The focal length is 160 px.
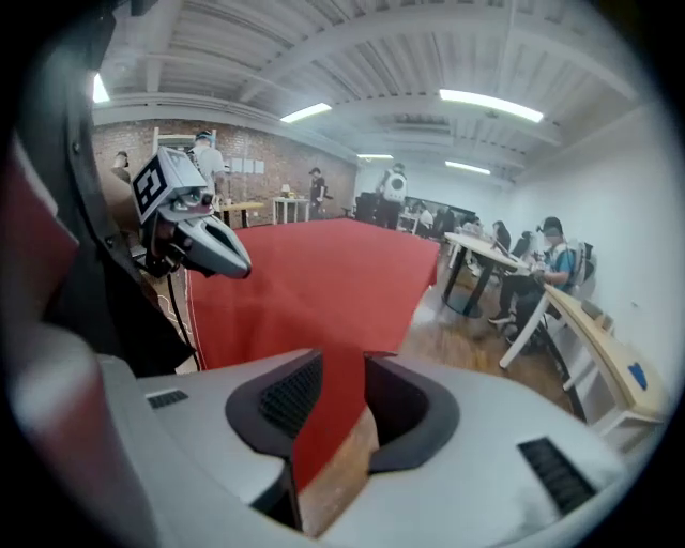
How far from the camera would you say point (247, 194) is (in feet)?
11.000

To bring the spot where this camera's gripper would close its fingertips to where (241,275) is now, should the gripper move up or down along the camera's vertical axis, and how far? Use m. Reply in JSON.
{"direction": "up", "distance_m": 0.045}

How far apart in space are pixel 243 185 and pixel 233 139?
1.085 m

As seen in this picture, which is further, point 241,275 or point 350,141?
point 350,141

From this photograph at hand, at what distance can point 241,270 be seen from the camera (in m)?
0.182

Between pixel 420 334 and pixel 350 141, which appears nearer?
pixel 420 334

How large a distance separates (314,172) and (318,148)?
80.0 centimetres

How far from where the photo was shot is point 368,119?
2.919 m

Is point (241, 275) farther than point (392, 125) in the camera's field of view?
No

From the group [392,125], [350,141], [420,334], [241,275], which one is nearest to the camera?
[241,275]

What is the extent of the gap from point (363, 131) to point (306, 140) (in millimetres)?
1638

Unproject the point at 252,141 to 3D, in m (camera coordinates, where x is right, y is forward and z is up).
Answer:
(-2.098, 2.897, 2.972)

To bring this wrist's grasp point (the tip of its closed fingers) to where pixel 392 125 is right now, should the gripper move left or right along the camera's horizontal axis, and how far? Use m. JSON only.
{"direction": "right", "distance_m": 1.195}

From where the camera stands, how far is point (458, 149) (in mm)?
3169

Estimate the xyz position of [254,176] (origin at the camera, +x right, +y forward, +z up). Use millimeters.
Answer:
(-2122, 3310, 2250)

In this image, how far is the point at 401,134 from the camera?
3280 mm

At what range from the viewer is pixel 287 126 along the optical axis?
3.302 metres

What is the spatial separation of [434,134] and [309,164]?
3.544 m

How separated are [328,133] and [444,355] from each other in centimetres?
560.8

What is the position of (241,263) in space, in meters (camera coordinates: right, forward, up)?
(-0.125, 0.182, 0.007)

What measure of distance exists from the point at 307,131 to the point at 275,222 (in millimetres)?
2855

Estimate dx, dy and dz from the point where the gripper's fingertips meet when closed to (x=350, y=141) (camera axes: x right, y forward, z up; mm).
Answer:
(276, 4236, 4088)

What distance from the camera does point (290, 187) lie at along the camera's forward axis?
13.923ft

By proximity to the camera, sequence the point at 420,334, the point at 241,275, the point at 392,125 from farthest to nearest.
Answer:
the point at 392,125 → the point at 420,334 → the point at 241,275

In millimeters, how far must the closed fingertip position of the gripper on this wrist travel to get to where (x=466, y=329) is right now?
1856

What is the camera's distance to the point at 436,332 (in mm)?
1310

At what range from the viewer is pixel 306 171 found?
4.459 meters
